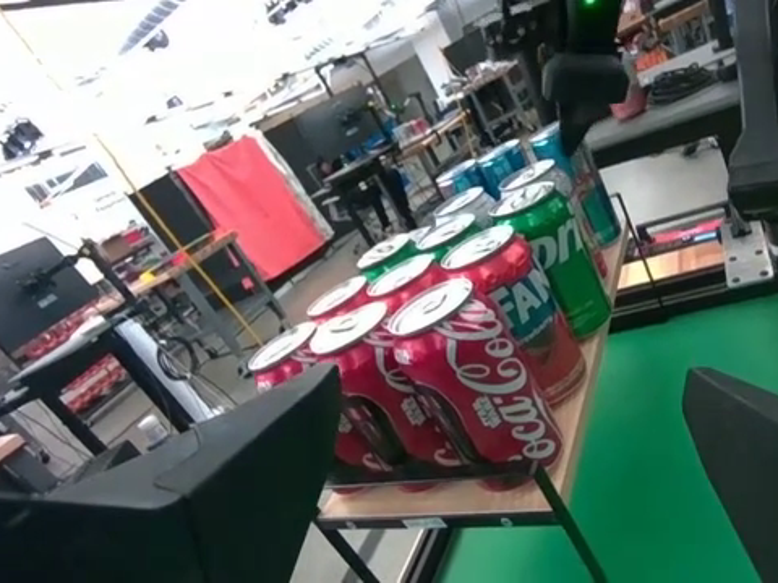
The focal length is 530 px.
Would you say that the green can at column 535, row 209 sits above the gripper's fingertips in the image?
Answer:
yes
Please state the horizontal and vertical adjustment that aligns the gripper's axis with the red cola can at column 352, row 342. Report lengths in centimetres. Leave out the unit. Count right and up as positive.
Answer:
(-7.8, -7.6)
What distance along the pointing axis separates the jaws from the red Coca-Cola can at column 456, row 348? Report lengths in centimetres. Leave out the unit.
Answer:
15.2
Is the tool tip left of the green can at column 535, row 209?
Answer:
yes
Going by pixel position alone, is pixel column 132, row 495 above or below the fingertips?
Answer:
below
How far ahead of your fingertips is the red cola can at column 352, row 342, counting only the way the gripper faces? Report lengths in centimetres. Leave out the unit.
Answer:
18.5
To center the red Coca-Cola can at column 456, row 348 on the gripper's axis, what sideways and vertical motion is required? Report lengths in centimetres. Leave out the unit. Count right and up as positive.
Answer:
(-1.6, -6.4)
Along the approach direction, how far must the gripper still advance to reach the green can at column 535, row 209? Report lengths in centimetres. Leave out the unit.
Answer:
28.2
